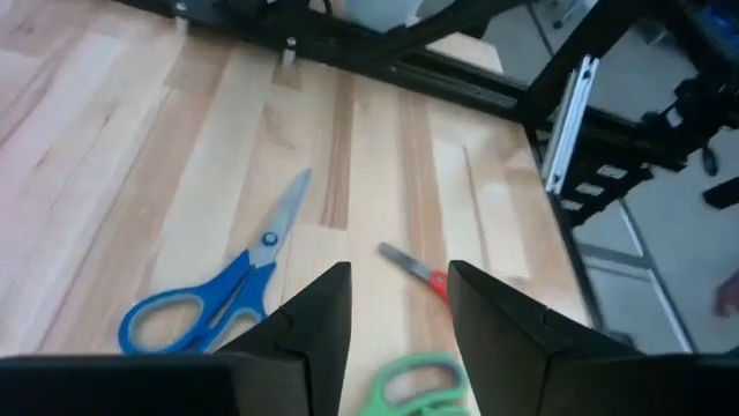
- Tell me whether the blue scissors at (213, 305) is above or below the gripper axis in the wrist view, and how far.
A: down 7.8cm
B: up 7.8cm
- A
- Tell me whether the green scissors at (417, 387) is above or below the gripper axis in the wrist view, and how far.
A: down 14.5cm
B: up 14.5cm
- A
- Sideways distance, fingertips to the blue scissors at (213, 305)?
A: left 10.9cm
B: right 10.9cm
- A
